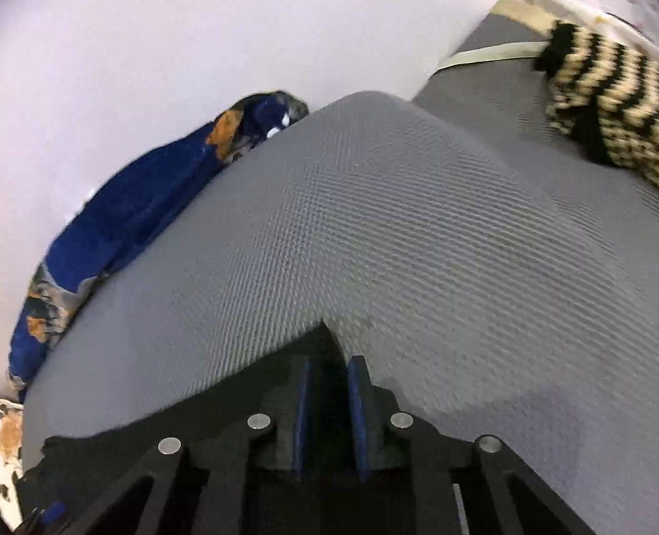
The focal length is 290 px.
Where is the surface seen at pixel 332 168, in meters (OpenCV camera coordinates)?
(0.003, -0.093, 0.265)

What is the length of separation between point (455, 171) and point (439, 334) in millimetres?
128

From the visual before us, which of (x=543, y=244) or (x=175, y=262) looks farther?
(x=175, y=262)

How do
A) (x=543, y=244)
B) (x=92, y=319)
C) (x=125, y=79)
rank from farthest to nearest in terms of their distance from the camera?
1. (x=92, y=319)
2. (x=125, y=79)
3. (x=543, y=244)

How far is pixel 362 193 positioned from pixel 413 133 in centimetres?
8.8

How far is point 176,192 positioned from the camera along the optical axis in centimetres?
34.4

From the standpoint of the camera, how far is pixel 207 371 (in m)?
0.197

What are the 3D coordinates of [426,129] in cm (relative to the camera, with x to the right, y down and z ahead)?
(9.0, -13.0, 24.4)

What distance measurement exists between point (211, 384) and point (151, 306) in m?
0.149

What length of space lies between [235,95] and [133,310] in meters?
0.323

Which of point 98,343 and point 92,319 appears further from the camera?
point 92,319

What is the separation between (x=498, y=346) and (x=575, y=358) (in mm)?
45

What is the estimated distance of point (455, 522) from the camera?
0.134 feet

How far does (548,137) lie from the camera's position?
0.262m

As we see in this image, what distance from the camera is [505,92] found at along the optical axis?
0.306 meters

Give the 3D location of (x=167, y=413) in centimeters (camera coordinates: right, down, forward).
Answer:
(-13.2, 11.6, 19.0)

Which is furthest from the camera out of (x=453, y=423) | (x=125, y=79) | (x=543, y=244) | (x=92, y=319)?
(x=92, y=319)

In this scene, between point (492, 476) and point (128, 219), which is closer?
point (492, 476)

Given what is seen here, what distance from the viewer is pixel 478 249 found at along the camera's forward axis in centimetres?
16.1

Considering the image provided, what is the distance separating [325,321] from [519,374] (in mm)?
117

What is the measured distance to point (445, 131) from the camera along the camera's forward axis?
0.233 metres

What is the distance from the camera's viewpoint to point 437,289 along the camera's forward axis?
0.159 m

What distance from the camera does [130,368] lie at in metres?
0.245
